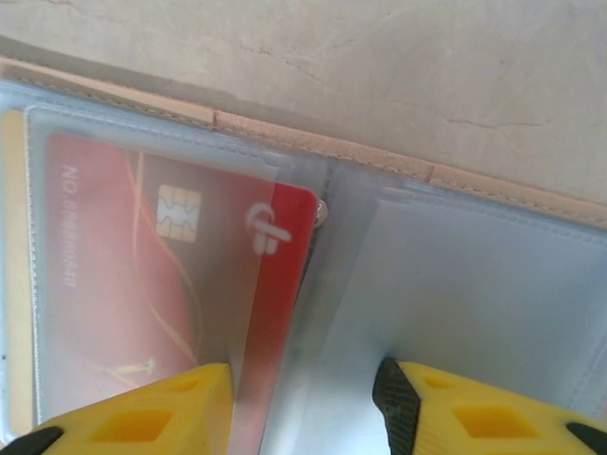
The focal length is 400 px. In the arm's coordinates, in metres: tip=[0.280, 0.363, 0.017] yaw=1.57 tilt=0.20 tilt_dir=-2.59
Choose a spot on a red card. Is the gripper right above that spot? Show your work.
Red card: at (284, 262)
Where the gripper would land: (310, 383)
Offset right in the picture ≈ -0.005 m
Offset up in the picture ≈ 0.031 m
Picture right, in the arm's axes = (cos(yaw), sin(yaw)) = (cos(1.57), sin(1.57)) = (0.001, 1.000)
Picture up, in the arm's axes = (-sin(yaw), cos(yaw)) = (-1.000, 0.001)
Move = offset right × picture right + offset up × picture up = -0.005 × (0.001, 1.000) + 0.031 × (-1.000, 0.001) = (-0.031, -0.005) m
Goal = tip + move = (0.280, 0.363) + (-0.031, -0.005) = (0.249, 0.358) m
Distance to move = √((-0.031)² + (-0.005)²) = 0.031 m
Lined up (within 0.02 m)? 0.031 ≥ 0.02, so no
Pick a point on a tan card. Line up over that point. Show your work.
Tan card: at (8, 293)
Where the gripper would land: (310, 383)
Offset right in the picture ≈ -0.072 m
Offset up in the picture ≈ 0.021 m
Picture right, in the arm's axes = (cos(yaw), sin(yaw)) = (cos(1.57), sin(1.57)) = (0.001, 1.000)
Picture up, in the arm's axes = (-sin(yaw), cos(yaw)) = (-1.000, 0.001)
Move = offset right × picture right + offset up × picture up = -0.072 × (0.001, 1.000) + 0.021 × (-1.000, 0.001) = (-0.021, -0.072) m
Goal = tip + move = (0.280, 0.363) + (-0.021, -0.072) = (0.259, 0.291) m
Distance to move = √((-0.021)² + (-0.072)²) = 0.075 m
Lined up already (within 0.02 m)? 0.075 ≥ 0.02, so no
